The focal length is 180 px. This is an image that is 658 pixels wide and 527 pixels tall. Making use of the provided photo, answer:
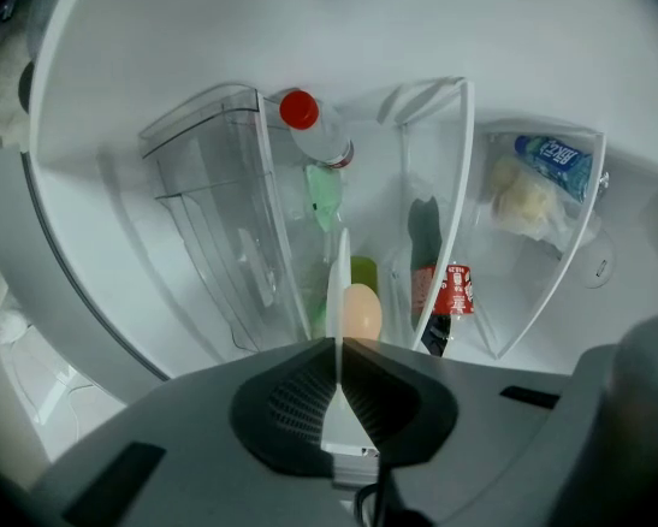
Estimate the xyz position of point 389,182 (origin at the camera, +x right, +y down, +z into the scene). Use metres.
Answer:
(0.136, -0.185, 0.377)

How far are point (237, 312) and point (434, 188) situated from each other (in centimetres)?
47.1

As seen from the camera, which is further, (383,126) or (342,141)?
(383,126)

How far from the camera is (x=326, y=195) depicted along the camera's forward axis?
26.6cm

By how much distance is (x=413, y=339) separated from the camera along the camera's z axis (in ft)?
0.842

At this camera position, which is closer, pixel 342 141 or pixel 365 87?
pixel 365 87

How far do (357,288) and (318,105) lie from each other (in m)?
0.164

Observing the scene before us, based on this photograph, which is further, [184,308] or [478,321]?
[478,321]

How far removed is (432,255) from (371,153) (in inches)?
9.99

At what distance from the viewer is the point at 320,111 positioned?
0.450 ft

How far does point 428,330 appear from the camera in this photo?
26.0 centimetres

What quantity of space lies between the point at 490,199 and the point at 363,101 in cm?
38.9

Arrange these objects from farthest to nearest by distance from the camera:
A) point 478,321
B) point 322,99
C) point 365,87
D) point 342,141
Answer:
point 478,321 > point 342,141 > point 322,99 > point 365,87

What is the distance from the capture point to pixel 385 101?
16.8 centimetres

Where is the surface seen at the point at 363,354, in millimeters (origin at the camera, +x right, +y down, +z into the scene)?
(18, 48, 89)

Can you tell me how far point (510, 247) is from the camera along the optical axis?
380 millimetres

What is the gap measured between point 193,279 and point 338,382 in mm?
239

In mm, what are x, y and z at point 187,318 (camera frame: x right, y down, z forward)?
(-201, 80, 220)

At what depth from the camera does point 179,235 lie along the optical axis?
0.198 m

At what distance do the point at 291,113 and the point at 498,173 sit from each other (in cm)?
41.7

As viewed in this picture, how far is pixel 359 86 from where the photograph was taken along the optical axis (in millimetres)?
122

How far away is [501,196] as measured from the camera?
0.875ft

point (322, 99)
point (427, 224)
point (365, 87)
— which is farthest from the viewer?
point (427, 224)
